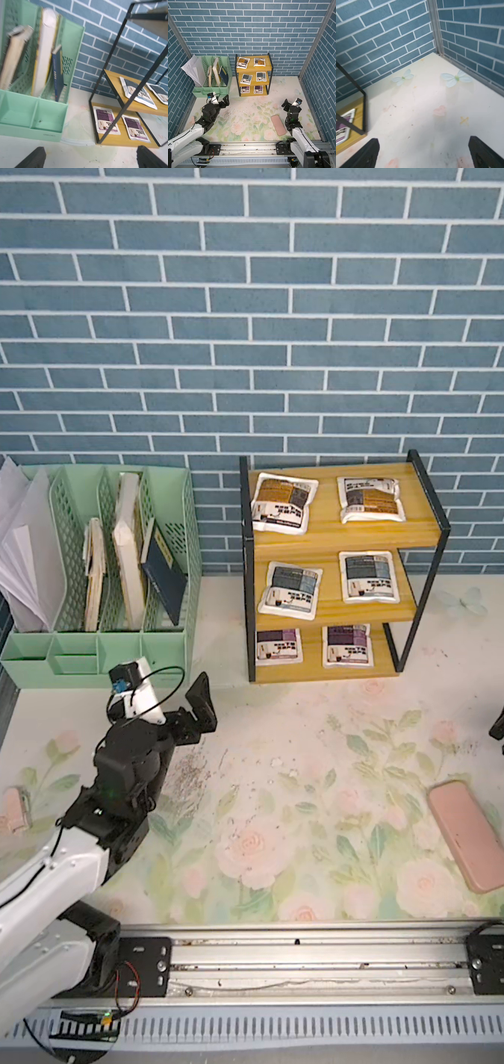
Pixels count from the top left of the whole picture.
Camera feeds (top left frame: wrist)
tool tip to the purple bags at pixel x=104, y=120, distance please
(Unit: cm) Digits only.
31.4

